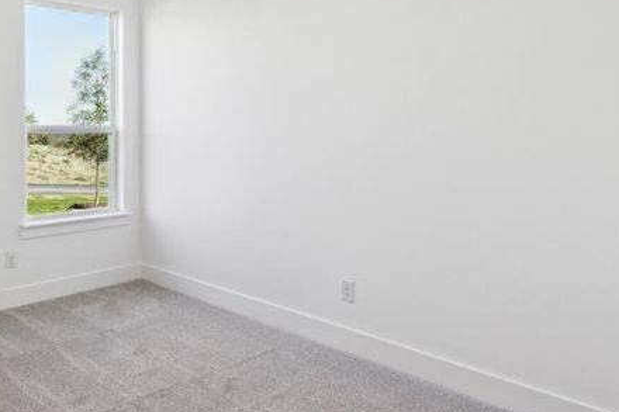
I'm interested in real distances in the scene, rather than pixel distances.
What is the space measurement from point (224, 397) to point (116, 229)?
6.83 ft

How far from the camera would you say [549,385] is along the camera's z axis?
2.76 meters

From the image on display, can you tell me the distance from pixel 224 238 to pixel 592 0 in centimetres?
254

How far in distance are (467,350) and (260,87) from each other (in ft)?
6.20

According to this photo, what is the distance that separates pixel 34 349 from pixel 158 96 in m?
2.10

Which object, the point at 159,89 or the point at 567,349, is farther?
the point at 159,89

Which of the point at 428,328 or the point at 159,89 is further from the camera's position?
the point at 159,89

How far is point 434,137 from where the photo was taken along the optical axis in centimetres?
292

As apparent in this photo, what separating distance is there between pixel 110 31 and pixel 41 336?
244 centimetres

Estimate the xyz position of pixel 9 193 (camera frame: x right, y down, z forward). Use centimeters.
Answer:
(-211, -8, 356)

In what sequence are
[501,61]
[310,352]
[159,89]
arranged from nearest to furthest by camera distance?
[501,61] < [310,352] < [159,89]

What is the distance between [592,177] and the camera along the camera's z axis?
2.54 meters

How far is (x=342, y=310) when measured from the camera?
3372mm

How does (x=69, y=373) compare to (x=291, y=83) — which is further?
(x=291, y=83)

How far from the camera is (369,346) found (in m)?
3.27

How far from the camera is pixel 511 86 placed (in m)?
2.67

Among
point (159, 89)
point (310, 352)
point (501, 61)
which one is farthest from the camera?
point (159, 89)

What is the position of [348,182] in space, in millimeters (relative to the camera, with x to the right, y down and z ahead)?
(194, -153, 3257)

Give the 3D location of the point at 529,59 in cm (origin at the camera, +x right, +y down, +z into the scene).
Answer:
(95, -67, 261)

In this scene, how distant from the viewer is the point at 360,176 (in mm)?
3202

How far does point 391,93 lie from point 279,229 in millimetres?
1144

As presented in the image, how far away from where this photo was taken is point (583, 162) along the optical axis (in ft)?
8.36

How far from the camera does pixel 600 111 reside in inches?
97.5
